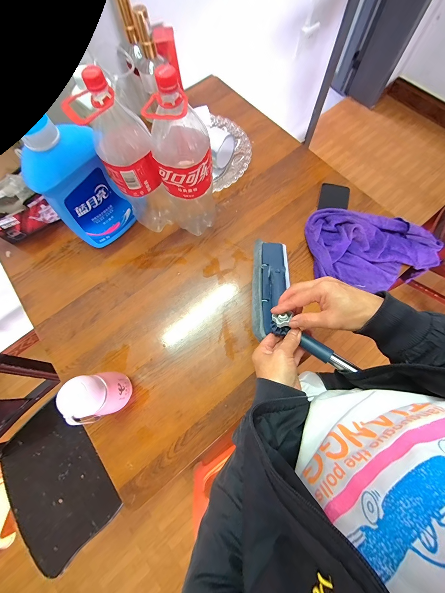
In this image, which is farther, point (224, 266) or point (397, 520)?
point (224, 266)

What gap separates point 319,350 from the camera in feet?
1.101

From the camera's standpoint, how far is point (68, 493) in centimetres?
70.8

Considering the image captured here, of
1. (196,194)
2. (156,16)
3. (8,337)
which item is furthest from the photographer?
(156,16)

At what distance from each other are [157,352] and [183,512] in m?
1.052

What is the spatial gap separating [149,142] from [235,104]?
1.924 ft

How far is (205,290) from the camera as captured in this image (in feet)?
1.864

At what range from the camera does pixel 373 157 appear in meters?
1.697

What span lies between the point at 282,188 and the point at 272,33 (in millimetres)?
1207

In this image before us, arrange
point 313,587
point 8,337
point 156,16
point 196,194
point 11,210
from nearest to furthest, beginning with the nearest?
point 313,587
point 196,194
point 11,210
point 8,337
point 156,16

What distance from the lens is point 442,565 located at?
0.345 feet

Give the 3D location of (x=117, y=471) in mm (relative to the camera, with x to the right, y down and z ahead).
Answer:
(-205, 342, 448)

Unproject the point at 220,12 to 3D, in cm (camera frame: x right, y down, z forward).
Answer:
(-1.3, -149.3, 120.1)

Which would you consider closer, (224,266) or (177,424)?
(177,424)

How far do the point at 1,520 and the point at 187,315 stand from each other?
4.326 ft

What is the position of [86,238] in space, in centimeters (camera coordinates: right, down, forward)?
(-34.2, -14.5, 57.3)

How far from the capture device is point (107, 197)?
52.2cm

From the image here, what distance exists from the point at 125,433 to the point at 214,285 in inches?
14.62

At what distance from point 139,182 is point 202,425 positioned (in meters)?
0.509

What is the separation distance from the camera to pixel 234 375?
0.499 metres

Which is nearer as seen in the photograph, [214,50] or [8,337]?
[8,337]

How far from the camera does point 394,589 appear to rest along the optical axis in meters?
0.111

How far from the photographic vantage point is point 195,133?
15.48 inches
